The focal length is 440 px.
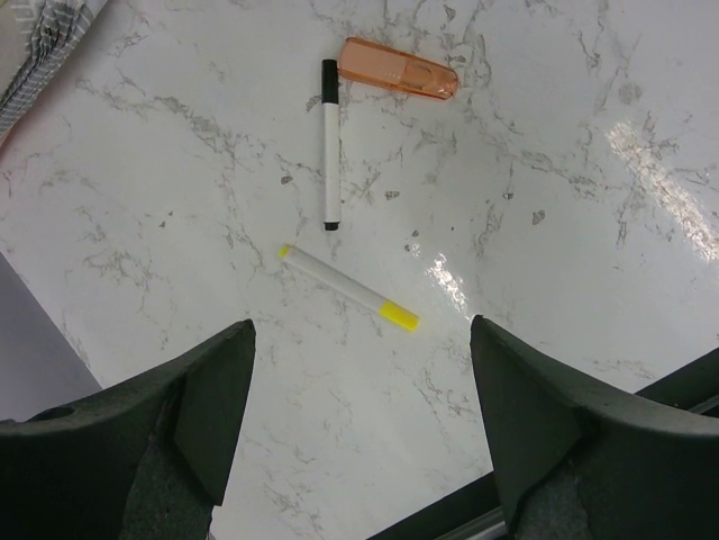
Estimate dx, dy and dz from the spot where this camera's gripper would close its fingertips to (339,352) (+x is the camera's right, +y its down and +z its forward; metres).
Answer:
(-0.020, 0.047, 0.211)

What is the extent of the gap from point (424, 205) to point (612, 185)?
0.12 metres

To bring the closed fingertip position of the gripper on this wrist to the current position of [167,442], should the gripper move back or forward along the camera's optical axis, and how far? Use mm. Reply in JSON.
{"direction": "back", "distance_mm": 65}

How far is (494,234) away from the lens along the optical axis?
31.2cm

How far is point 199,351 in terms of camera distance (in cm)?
11.2

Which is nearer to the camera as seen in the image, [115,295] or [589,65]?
[589,65]

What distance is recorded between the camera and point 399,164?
322 mm

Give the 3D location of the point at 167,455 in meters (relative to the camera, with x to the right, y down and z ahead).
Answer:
(-0.038, 0.035, 0.084)

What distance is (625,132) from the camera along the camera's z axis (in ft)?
0.92

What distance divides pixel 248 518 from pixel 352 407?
165 mm

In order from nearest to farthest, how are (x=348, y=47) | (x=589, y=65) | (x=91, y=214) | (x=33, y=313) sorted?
(x=589, y=65), (x=348, y=47), (x=91, y=214), (x=33, y=313)

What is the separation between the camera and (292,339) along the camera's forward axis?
370 millimetres

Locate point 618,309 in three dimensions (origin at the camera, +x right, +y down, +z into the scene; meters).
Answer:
(0.173, 0.026, 0.299)

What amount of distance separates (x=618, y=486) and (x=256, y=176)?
334mm

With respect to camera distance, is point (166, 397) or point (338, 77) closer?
point (166, 397)

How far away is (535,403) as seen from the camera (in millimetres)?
91

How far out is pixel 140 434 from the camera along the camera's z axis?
0.07 m

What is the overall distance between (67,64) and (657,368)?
530 mm

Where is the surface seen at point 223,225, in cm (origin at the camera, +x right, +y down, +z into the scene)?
(-12.0, -3.9, 36.9)

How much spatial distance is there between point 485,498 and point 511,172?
0.25 metres

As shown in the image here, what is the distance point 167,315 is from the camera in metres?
0.40

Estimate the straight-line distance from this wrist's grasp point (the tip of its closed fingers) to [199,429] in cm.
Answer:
6.4

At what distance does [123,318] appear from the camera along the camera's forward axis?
0.41 metres

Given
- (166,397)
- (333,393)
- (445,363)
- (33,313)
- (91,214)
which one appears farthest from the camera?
(33,313)

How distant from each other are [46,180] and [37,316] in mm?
141

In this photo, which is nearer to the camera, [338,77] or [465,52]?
[465,52]

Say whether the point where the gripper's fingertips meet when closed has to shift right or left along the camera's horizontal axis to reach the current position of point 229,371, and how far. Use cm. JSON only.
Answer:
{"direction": "left", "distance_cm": 3.6}
